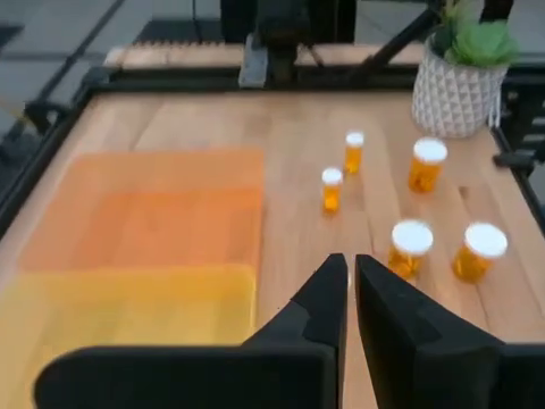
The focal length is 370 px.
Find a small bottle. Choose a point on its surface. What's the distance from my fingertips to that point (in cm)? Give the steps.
Where the fingertips would meet: pixel (352, 272), depth ≈ 11.0 cm
Small bottle: pixel (430, 149), depth ≈ 49.3 cm
Ahead = object depth − fingertip depth = 49.3 − 11.0 = 38.3 cm
Right of the fingertips ≈ 14.1 cm
Down from the fingertips ≈ -9.8 cm
Straight-line distance = √(ahead² + right² + down²) = √(38.3² + 14.1² + (-9.8)²) = 42.0 cm
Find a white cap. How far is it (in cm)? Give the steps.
Pixel: (412, 239)
Edge pixels: (392, 237), (433, 237)
Size in pixels = 433 − 392 = 41 px
Actual size ≈ 4.5 cm
Depth = focal length × actual size ÷ size in pixels = 370 × 4.5 ÷ 41 = 40.6 cm
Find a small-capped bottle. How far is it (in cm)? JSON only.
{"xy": [354, 138], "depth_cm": 51.9}
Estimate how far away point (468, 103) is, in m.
0.552
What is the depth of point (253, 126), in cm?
62.7
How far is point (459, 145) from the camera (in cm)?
59.8
